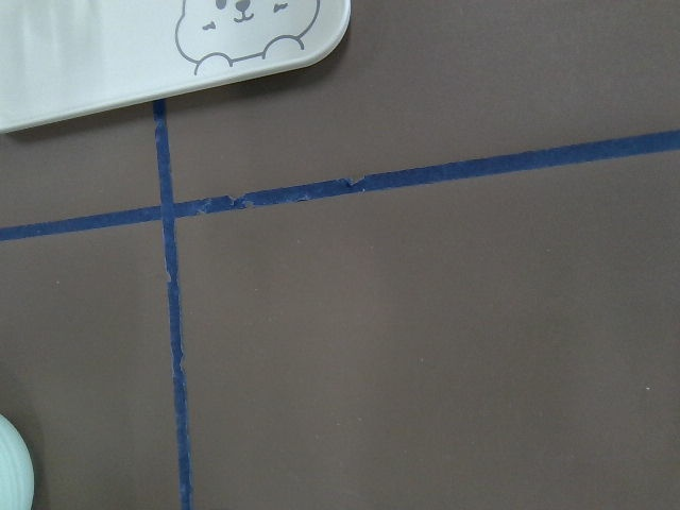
Looking through the camera, the spot at pixel x=588, y=453 is about twenty-six centimetres away.
Looking through the camera, the spot at pixel x=185, y=335 is about thirty-three centimetres away.
Looking through the camera, the spot at pixel x=537, y=191 is about twenty-seven centimetres away.
Looking through the camera, the spot at pixel x=609, y=432 is about twenty-six centimetres away.
